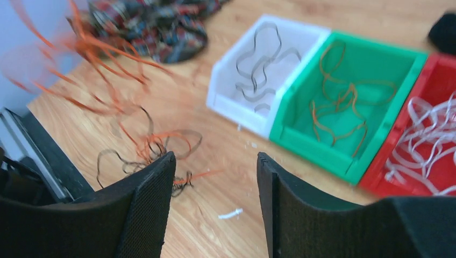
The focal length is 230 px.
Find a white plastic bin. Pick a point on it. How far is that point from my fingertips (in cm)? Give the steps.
Where the fingertips would meet: pixel (216, 158), depth ≈ 14.9 cm
White plastic bin: pixel (303, 36), depth ≈ 36.1 cm
Forward = object depth - fingertip depth = 36.1 - 14.9 = 21.2 cm
Right of the fingertips ≈ 12.7 cm
Down from the fingertips ≈ -16.3 cm
Straight-line distance = √(forward² + right² + down²) = √(21.2² + 12.7² + (-16.3)²) = 29.6 cm
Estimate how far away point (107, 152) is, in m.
0.414
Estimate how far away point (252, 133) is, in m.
0.368
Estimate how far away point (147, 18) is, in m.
0.502
